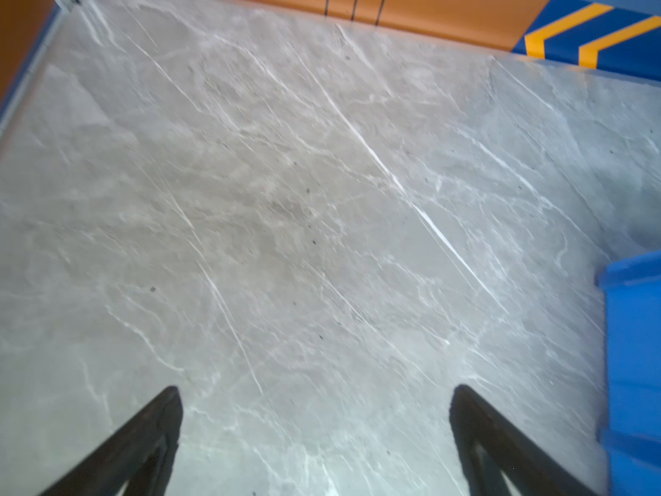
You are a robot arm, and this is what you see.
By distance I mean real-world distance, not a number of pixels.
**Question:** Pixel (x=484, y=77) is how far from pixel (x=582, y=330)? No need to be exact. Answer in a sentence.
**Answer:** The distance from pixel (x=582, y=330) to pixel (x=484, y=77) is 30 cm.

**Question:** Estimate depth: pixel (x=175, y=194). No need to be exact. Answer in a sentence.
**Answer:** The distance between the lens and pixel (x=175, y=194) is 26 cm.

**Question:** What is the distance between the camera and pixel (x=442, y=282)? No need to be exact. Answer in a sentence.
**Answer:** Along the camera's viewing axis, pixel (x=442, y=282) is 27 cm out.

**Question:** depth of pixel (x=484, y=77)
No need to be exact. Answer in a sentence.
**Answer:** Pixel (x=484, y=77) has a depth from the camera of 37 cm.

**Question:** How far away from the viewer does pixel (x=582, y=330) sit? No need to be exact. Answer in a sentence.
**Answer:** The z-distance from the camera to pixel (x=582, y=330) is 28 cm.

**Question:** How much larger is the depth of pixel (x=597, y=116) than that of pixel (x=254, y=381)? No need to be exact. Answer in a sentence.
**Answer:** The additional distance from the camera to pixel (x=597, y=116), beyond pixel (x=254, y=381), is 15 cm.

